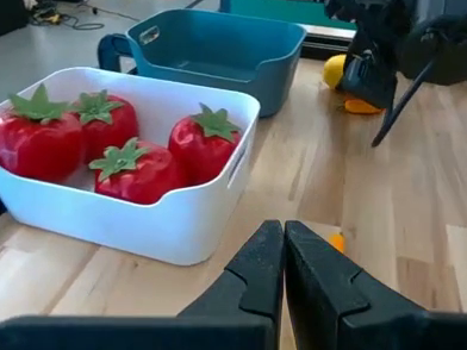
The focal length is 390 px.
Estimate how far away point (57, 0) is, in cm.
390.8
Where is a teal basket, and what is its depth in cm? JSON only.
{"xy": [219, 50], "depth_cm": 55.2}
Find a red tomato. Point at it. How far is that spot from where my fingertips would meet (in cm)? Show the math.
Where the fingertips would meet: at (286, 240), depth ≈ 11.0 cm
Red tomato: at (141, 174), depth ≈ 26.6 cm
Forward = object depth - fingertip depth = 26.6 - 11.0 = 15.6 cm
Right of the fingertips ≈ -8.5 cm
Down from the fingertips ≈ -1.8 cm
Straight-line distance = sqrt(forward^2 + right^2 + down^2) = sqrt(15.6^2 + (-8.5)^2 + (-1.8)^2) = 17.9 cm
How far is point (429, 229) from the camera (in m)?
0.327
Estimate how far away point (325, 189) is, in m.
0.364
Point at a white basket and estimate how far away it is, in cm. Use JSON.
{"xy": [169, 230], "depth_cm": 25.8}
